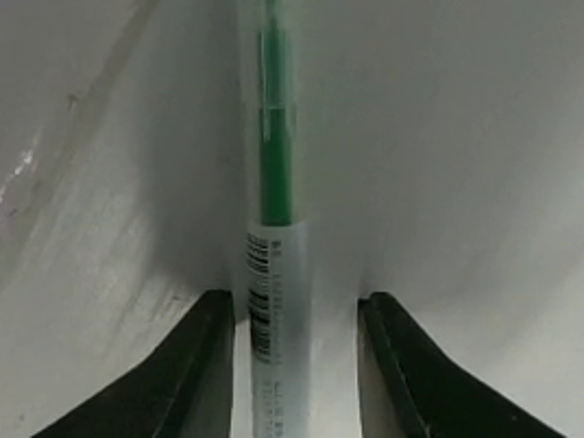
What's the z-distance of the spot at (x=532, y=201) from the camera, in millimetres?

about 139 millimetres

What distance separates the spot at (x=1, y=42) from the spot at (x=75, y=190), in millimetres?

about 26 millimetres

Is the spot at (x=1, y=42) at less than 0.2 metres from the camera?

yes

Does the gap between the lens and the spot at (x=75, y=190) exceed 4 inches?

yes

